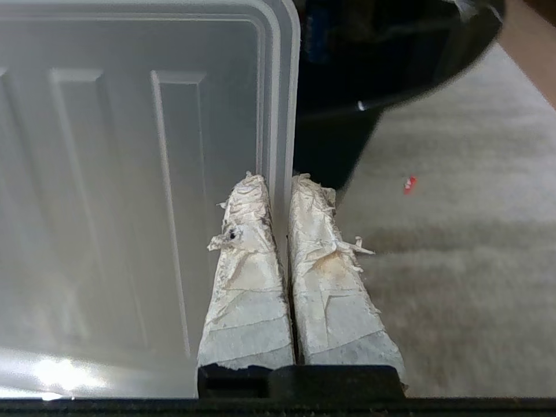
The spot at pixel (553, 234) appears at a camera distance of 89 cm.
The spot at pixel (452, 281) has a depth from the camera of 81 cm.
Measured from the camera, the spot at pixel (553, 311) is 78 cm away.
The estimated distance from the spot at pixel (452, 281) to the spot at pixel (398, 231) is 15 cm.
Checking the spot at pixel (451, 336) against the spot at pixel (398, 231), the one with less depth is the spot at pixel (451, 336).
The spot at pixel (471, 280) has a depth from the camera of 81 cm.
In camera coordinates, the spot at pixel (458, 120) has a depth of 114 cm.
